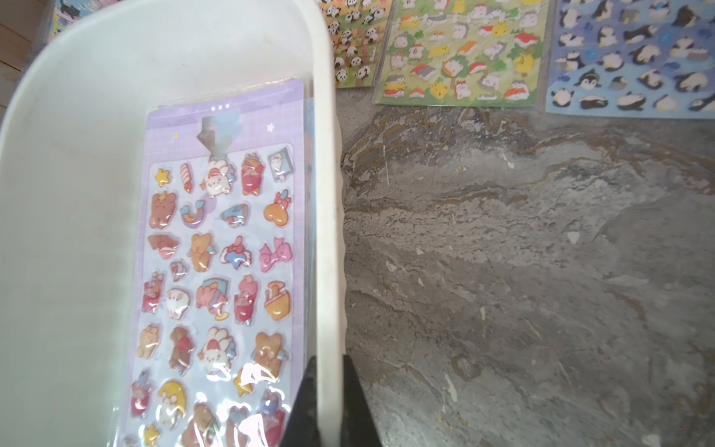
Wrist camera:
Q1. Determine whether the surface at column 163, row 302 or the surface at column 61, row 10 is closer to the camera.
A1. The surface at column 163, row 302

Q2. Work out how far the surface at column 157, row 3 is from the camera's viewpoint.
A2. Roughly 10.9 cm

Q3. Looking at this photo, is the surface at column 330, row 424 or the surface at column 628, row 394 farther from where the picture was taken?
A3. The surface at column 628, row 394

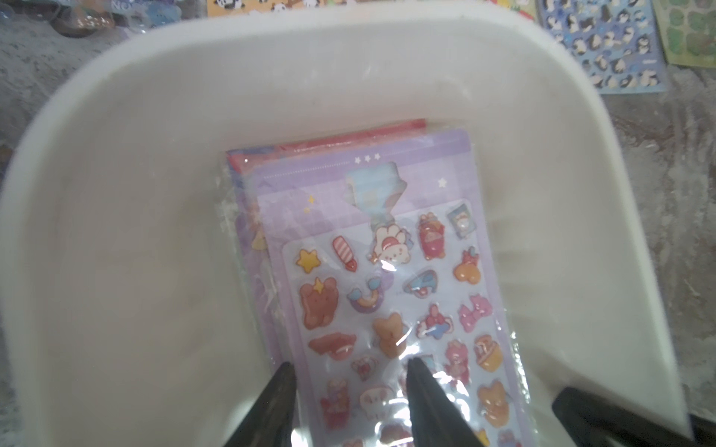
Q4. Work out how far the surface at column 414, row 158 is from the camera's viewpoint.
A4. Roughly 10.1 cm

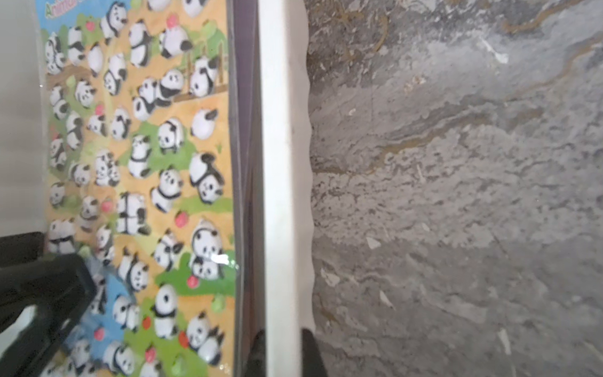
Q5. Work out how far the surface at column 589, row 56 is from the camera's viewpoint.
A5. Roughly 10.6 cm

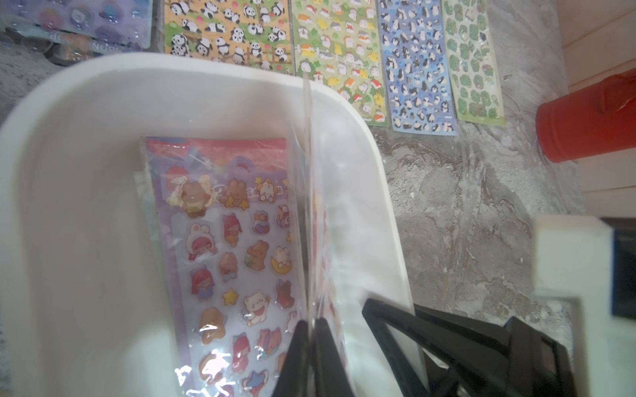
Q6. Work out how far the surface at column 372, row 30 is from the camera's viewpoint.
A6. Roughly 22.7 cm

